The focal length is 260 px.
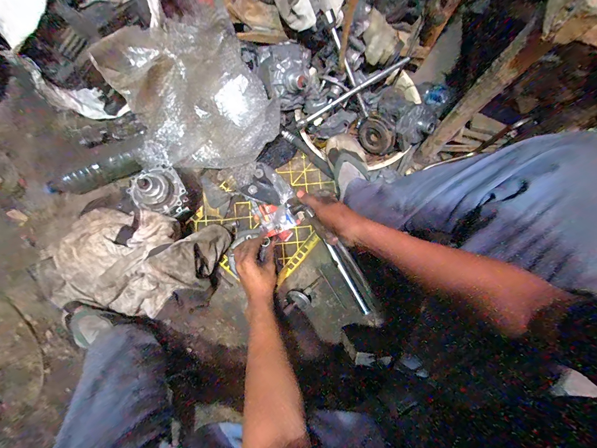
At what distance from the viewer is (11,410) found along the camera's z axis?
2.114 ft

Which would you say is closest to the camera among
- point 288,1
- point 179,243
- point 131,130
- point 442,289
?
point 442,289

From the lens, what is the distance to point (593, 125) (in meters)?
0.487

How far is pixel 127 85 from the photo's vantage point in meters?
0.648

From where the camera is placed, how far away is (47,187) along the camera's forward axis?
0.706 metres

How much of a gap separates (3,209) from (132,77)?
20.66 inches

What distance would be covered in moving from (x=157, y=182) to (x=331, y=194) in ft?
1.480

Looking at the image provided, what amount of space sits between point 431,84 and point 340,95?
11.44 inches

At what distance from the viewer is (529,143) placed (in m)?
0.351

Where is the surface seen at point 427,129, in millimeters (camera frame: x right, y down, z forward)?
(332, -244, 669)

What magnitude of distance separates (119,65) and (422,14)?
777mm

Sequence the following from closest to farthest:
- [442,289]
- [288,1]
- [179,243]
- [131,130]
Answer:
[442,289], [179,243], [288,1], [131,130]

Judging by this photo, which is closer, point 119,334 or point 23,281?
point 119,334

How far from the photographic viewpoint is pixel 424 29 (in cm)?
71.2

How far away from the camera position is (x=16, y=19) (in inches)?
21.92

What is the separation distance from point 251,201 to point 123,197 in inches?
13.49

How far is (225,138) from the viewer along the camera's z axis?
66.0 centimetres

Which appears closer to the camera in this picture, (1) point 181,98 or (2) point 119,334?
(2) point 119,334

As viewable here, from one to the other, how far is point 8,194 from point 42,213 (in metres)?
0.102

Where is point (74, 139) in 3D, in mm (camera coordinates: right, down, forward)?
(-654, -247, 761)

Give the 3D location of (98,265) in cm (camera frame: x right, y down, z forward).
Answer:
(-50.6, 10.5, 65.9)

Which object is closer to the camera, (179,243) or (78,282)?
(179,243)

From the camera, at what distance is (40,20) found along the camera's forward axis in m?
0.570
